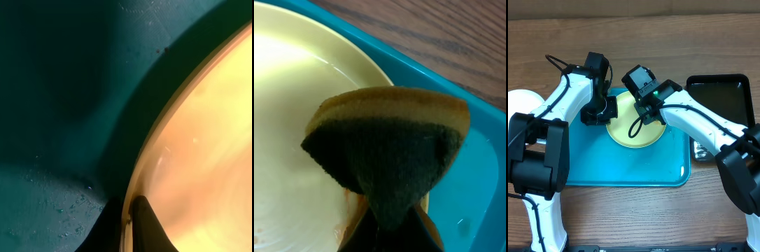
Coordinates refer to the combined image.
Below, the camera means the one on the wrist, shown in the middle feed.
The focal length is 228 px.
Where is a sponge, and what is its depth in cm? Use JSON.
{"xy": [388, 151], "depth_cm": 6.9}
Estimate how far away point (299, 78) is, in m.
0.120
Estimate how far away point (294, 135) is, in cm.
12.2
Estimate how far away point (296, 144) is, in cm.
12.3
